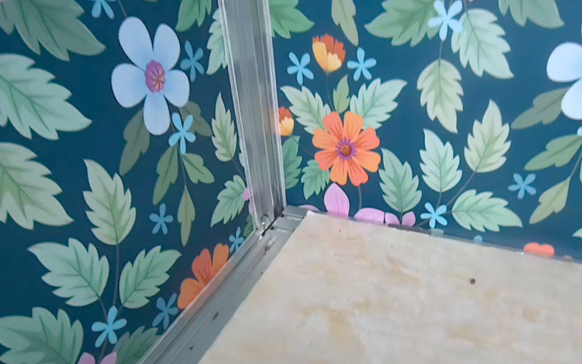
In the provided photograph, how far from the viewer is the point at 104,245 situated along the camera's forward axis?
343mm

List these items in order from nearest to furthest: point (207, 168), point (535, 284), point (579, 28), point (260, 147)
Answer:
point (579, 28) < point (535, 284) < point (207, 168) < point (260, 147)

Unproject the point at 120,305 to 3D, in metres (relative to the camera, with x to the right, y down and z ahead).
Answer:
(-0.147, 0.104, 0.359)

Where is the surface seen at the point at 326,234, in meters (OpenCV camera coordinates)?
(0.044, 0.061, 0.468)

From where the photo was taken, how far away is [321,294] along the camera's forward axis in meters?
0.379

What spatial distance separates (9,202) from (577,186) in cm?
47.5

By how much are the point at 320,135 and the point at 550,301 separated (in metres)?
0.300

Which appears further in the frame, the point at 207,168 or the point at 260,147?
the point at 260,147

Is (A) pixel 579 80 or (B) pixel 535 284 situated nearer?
(A) pixel 579 80

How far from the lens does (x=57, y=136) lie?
30.5 centimetres

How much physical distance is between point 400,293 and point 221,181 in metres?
0.234

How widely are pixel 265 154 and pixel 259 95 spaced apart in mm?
63

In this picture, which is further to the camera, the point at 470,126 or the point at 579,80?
the point at 470,126

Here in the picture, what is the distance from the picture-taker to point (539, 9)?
13.07 inches

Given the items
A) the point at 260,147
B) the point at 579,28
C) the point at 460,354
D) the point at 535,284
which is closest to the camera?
the point at 460,354

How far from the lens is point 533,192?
0.383m

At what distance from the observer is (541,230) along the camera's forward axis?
39.0 cm

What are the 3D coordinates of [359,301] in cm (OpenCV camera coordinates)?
(6.6, 10.9, 36.3)

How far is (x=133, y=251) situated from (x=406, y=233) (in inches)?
10.83

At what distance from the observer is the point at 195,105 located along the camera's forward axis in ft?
1.387

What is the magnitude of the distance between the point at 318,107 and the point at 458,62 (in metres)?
0.158

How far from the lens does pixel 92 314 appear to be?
336 millimetres

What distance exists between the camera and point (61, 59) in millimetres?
304
